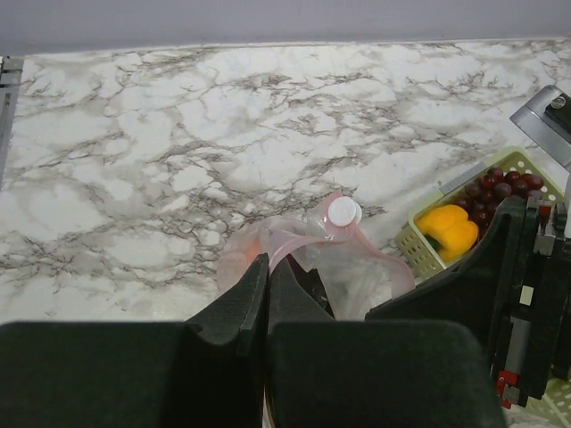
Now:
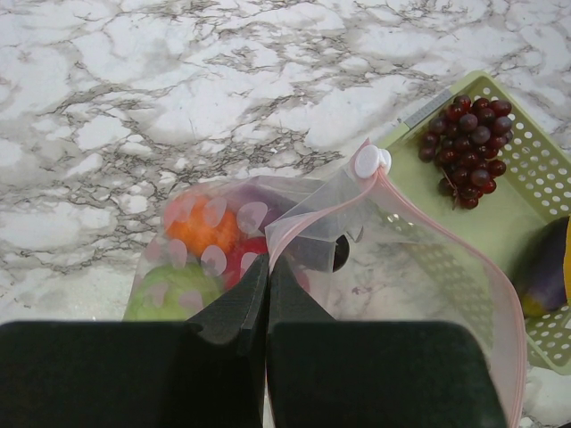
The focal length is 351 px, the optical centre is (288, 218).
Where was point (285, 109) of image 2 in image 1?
[339, 168]
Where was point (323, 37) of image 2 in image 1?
[376, 107]
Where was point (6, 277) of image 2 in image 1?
[112, 285]
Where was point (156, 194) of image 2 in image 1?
[227, 231]
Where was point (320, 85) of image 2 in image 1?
[371, 148]
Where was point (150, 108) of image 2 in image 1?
[229, 161]
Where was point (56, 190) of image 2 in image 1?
[153, 221]
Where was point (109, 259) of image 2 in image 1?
[186, 280]
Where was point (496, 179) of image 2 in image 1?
hidden
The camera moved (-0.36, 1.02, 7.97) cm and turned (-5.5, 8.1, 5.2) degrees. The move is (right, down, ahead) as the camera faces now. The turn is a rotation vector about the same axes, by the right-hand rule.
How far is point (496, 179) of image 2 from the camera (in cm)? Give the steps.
Same point in image 1: hidden, so can't triangulate
Depth by eye: about 48.2 cm
